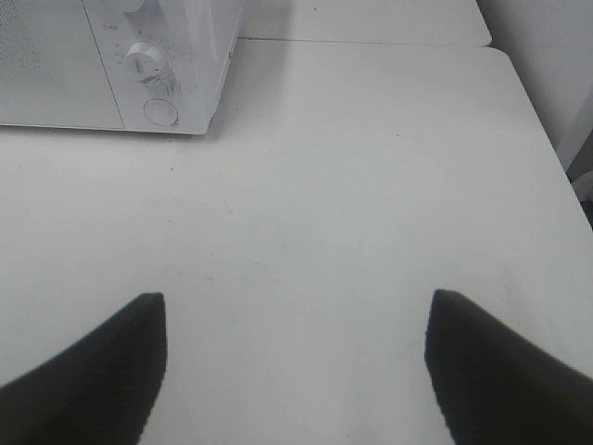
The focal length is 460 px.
Quick check: fingertips to the round button seen at (161, 111), along the approach axis, how far? In inches, please. Number only. -> 16.0
What's the z-distance of the microwave seen at (126, 65) from the camera? In inches, please. Number only. -> 17.4
vertical offset of the microwave seen at (126, 65) from the tool axis in the gripper frame? In inches, please. Number only. Positive means up. -> 1.5
Tell me the sideways distance I'd have to cover to line up with the microwave seen at (126, 65). In inches, please. Number only. Count right as positive. -> -6.1
